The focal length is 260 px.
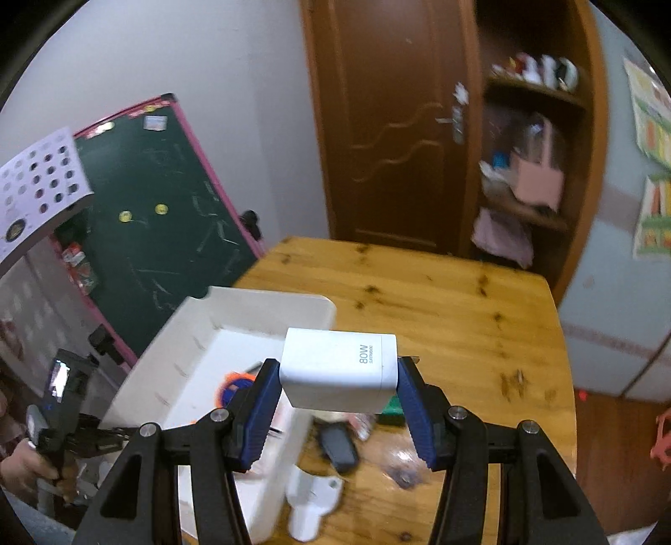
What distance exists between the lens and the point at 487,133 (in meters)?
0.899

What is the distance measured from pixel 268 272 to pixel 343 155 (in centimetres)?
112.2

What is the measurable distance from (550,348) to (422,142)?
3.881 feet

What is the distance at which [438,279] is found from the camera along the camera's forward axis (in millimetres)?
477

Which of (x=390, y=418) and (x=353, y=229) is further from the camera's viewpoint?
(x=353, y=229)

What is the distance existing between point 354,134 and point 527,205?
99.4cm

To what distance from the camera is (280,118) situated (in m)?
1.022

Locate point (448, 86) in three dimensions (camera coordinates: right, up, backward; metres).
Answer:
(0.516, 0.999, -0.842)

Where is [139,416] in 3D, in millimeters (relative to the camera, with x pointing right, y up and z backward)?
(-276, -165, -248)

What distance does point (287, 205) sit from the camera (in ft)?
4.210

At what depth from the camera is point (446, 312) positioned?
40.8cm

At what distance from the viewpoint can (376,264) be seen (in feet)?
1.750

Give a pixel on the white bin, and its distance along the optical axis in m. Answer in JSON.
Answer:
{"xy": [267, 305], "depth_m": 0.368}

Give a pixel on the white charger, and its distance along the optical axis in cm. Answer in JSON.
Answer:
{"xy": [338, 372], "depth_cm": 10.6}

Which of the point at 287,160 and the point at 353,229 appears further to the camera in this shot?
the point at 353,229

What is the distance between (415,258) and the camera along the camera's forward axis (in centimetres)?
54.2

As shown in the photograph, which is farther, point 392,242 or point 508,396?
point 392,242

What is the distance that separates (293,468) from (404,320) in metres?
0.276

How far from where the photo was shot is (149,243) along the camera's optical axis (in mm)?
506
